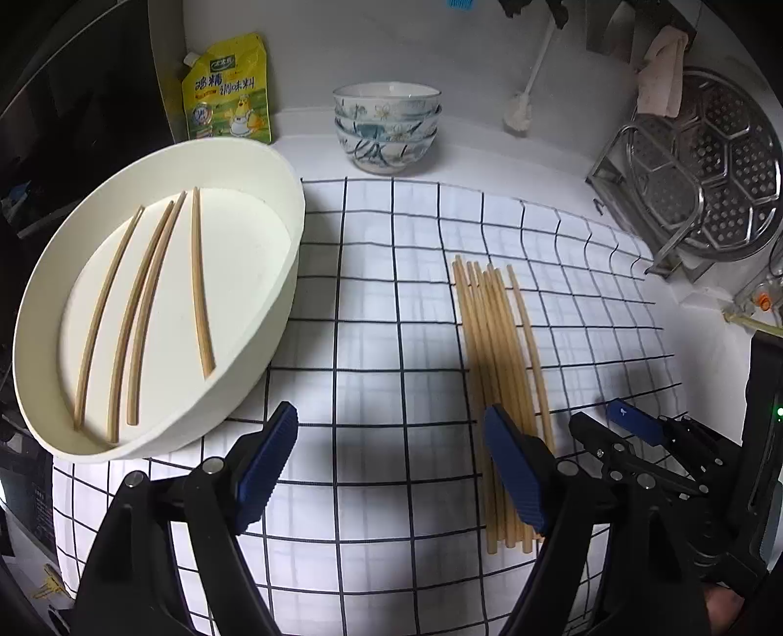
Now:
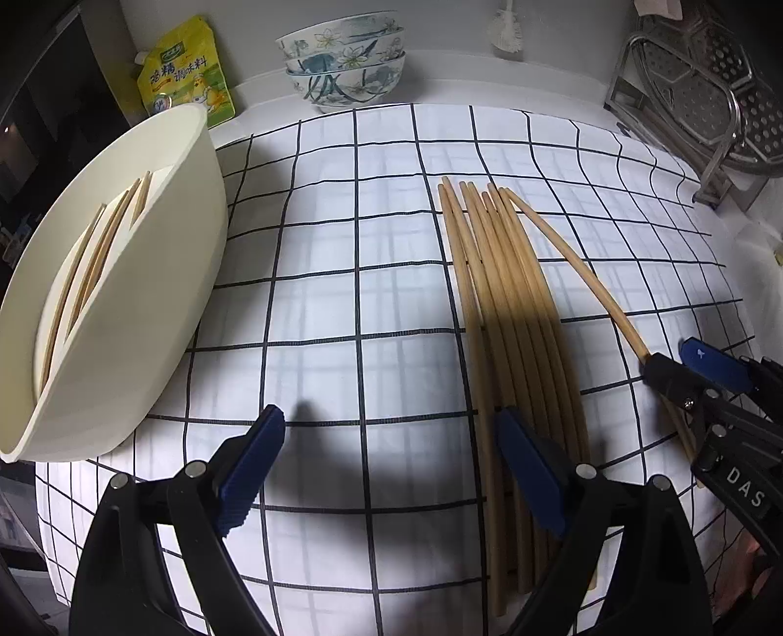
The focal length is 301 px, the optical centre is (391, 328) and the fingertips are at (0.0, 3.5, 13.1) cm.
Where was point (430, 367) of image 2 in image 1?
[447, 393]
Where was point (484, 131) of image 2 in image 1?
[488, 216]
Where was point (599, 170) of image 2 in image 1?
[569, 253]
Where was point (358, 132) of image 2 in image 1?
[395, 201]
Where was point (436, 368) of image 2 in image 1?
[450, 394]
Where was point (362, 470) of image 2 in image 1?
[404, 456]
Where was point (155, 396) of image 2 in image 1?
[236, 402]
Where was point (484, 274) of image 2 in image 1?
[480, 334]
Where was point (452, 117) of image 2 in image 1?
[467, 200]
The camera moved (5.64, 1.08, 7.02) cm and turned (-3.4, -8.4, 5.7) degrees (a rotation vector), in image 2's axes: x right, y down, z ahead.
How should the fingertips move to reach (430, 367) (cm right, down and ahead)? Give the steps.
Same point in image 1: (447, 393)
Lens distortion: small
With the camera's turn undone = (447, 393) rotated by (3.4, 8.4, -5.7) degrees = (499, 368)
Disparity in x = 499 - 430 = 69 px
Pixels from centre = 499 - 391 = 108 px
Depth = (focal length * move right - pixels from centre * move ahead) / disparity = (301 * 5.64 - 108 * 7.02) / 69 = (1697.64 - 758.16) / 69 = 939.48 / 69 = 13.6 cm
Right of the camera = (x - centre x) * depth / focal length = (430 - 391) * 13.6 / 301 = 1.8 cm
Down from the camera = (y - centre y) * depth / focal length = (367 - 328) * 13.6 / 301 = 1.8 cm
From the fingertips = (right, down, depth) - fingertips = (1.8, 1.8, 13.6) - (0.0, 3.5, 13.1) = (1.8, -1.7, 0.5) cm
Is that point where the fingertips would close? maybe
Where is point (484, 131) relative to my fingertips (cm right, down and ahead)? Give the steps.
Same point in image 1: (488, 216)
Lens distortion: too large to triangulate
Estimated depth: about 19.4 cm
Right of the camera: about 7.4 cm
Down from the camera: about -15.7 cm
From the fingertips = (right, down, depth) - fingertips = (7.4, -15.7, 19.4) - (0.0, 3.5, 13.1) = (7.4, -19.2, 6.3) cm
Is that point where the fingertips would close? no
